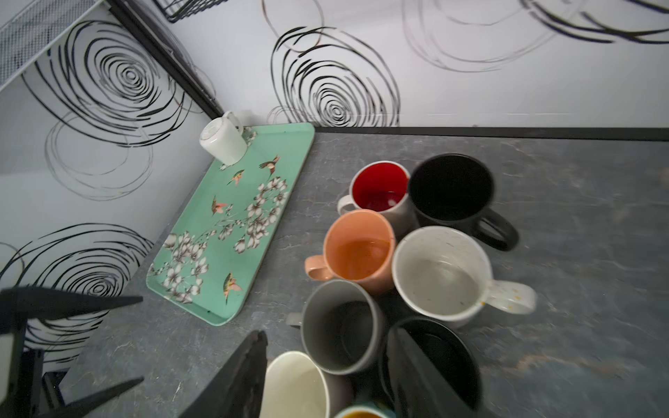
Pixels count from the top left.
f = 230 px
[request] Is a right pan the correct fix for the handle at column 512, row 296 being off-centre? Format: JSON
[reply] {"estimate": "yes"}
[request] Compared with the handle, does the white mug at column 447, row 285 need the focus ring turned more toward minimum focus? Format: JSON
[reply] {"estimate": "no"}
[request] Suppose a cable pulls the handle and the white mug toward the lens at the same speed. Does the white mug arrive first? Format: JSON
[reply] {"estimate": "no"}
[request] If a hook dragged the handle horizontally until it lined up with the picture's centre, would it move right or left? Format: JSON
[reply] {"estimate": "left"}
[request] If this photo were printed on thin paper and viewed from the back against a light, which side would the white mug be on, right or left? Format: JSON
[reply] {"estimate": "left"}
